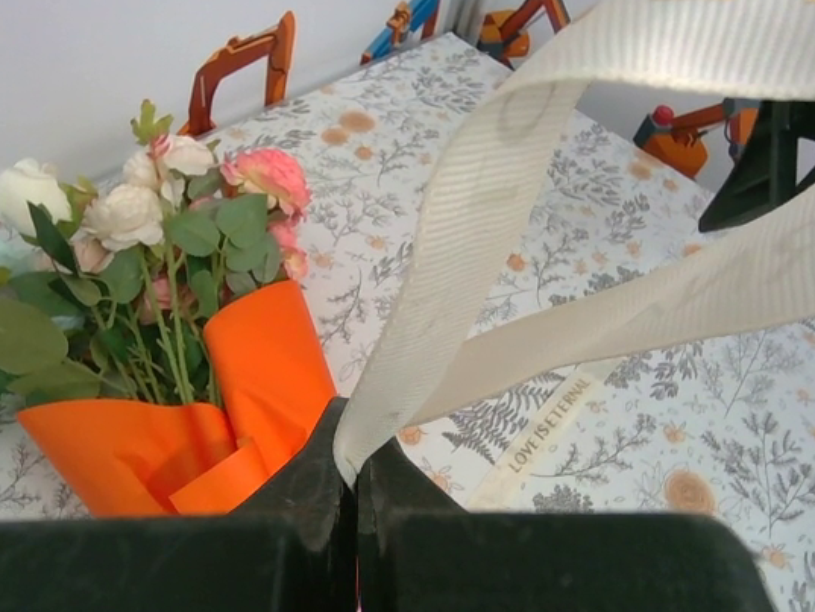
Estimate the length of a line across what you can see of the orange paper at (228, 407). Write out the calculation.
Physical size: about 18.0 cm
Edges: (73, 487), (324, 358)
Size in the image = sqrt((324 - 73)^2 + (487 - 358)^2) = 282 px
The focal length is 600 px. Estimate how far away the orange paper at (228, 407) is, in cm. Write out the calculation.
Depth = focal length * physical size / size in the image = 600 * 18.0 / 282 = 38.3 cm
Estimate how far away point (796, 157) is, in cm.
40.2
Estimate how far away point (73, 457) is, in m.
0.366
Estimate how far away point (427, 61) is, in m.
0.768
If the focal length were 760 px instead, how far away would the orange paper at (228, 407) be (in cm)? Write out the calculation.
Depth = focal length * physical size / size in the image = 760 * 18.0 / 282 = 48.5 cm
